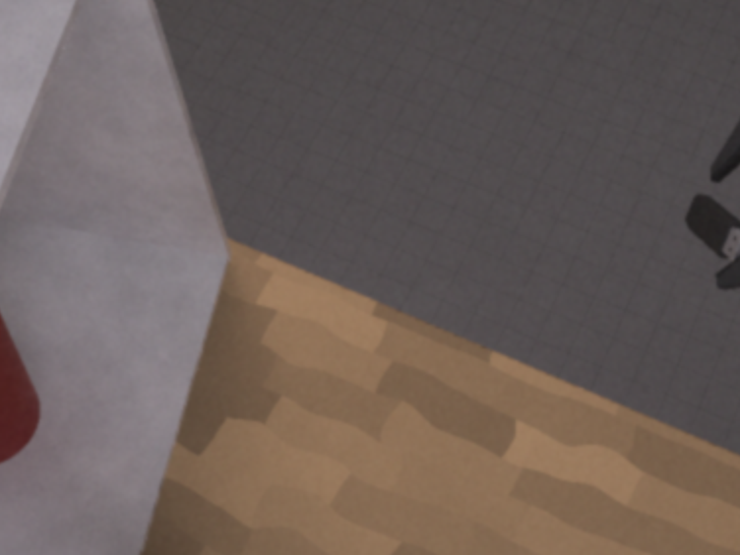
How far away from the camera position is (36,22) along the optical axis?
0.427 m

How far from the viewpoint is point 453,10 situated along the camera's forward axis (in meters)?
1.573

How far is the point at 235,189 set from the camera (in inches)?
57.12

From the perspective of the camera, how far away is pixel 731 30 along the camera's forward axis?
154.4 centimetres

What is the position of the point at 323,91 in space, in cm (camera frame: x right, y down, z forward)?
(-6.0, -24.5, 151.7)

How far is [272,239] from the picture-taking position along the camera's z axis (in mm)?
1416

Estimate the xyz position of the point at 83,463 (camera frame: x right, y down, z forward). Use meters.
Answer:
(-0.162, 0.106, 0.646)

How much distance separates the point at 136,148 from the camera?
24.13 inches

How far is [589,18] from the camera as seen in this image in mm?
1560

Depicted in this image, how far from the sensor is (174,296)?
693 mm

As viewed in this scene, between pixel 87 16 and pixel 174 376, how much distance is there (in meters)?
0.228

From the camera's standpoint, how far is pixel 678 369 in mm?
1314

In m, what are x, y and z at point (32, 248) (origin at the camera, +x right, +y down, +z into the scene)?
(-0.206, -0.017, 0.712)
